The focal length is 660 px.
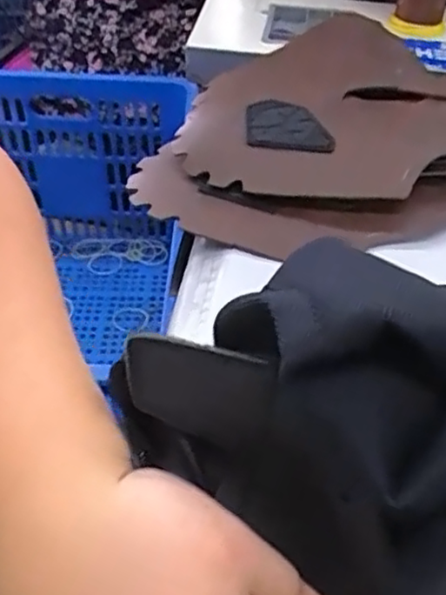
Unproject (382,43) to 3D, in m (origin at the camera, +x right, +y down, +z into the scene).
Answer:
(0.139, -0.221, 0.572)

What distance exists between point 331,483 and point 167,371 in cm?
6.7

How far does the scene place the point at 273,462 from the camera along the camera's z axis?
22.6 cm

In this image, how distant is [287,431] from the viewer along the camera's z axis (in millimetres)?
219

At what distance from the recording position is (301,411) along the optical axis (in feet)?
0.699

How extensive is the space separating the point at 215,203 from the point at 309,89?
14.0 cm

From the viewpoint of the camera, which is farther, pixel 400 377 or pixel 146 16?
pixel 146 16

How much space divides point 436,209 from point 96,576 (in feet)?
1.190

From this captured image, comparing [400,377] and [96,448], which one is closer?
[400,377]

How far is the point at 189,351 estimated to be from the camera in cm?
21.9

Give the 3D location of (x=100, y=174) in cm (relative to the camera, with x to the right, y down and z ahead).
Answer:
(-19.2, -19.3, 105.7)

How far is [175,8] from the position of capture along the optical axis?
1.036m

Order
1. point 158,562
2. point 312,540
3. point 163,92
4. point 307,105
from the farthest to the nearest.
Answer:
point 163,92 → point 307,105 → point 312,540 → point 158,562

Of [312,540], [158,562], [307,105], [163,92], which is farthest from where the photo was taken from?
[163,92]

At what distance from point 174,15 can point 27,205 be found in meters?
0.818

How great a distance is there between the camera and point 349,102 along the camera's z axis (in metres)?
0.515

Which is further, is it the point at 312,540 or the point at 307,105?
the point at 307,105

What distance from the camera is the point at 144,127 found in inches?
39.17

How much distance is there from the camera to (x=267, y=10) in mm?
699

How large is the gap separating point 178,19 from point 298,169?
65.1 cm

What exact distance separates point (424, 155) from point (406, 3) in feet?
0.965

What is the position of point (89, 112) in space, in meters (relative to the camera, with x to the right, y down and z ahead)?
(-0.201, -0.279, 1.019)

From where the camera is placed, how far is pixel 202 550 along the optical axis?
193mm
